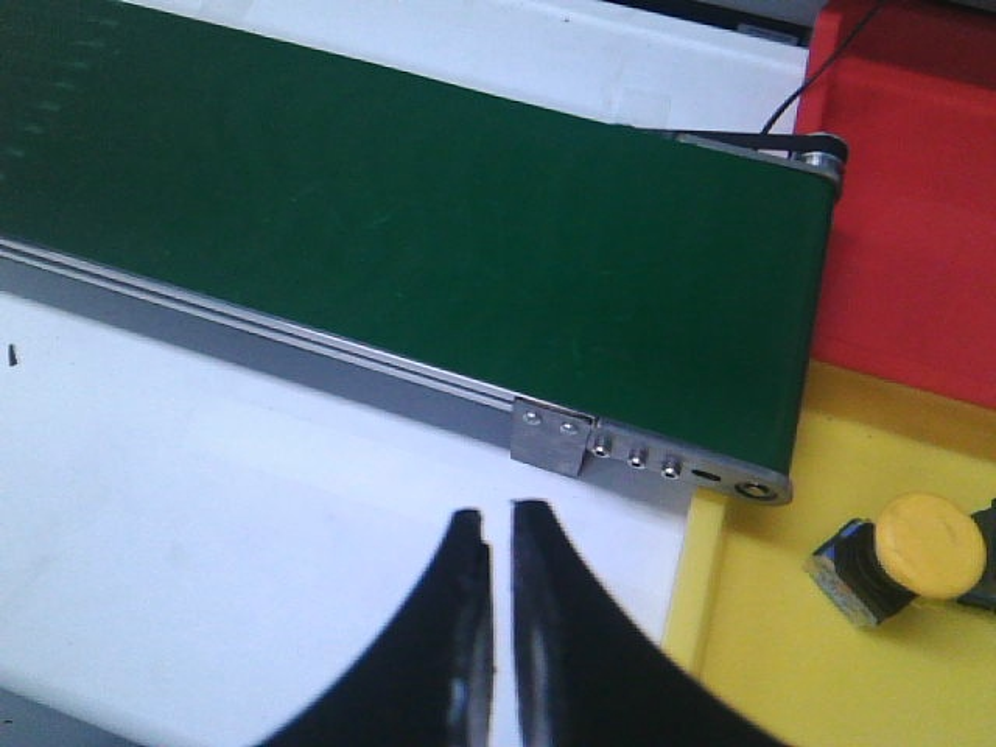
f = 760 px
What sign is the yellow tray @ <755, 631>'s horizontal offset from centre if leftward counts as positive, negative or positive?
A. negative B. positive
A. negative
Seen from the camera, to align the gripper with the yellow button @ <928, 543>, should I move the yellow button @ <928, 543> right or left?
A. right B. left
B. left
Where should a robot be, right or left of the yellow button @ <928, 543>, to pull it away from the side edge of the picture it's nearest?
A. right B. left
B. left
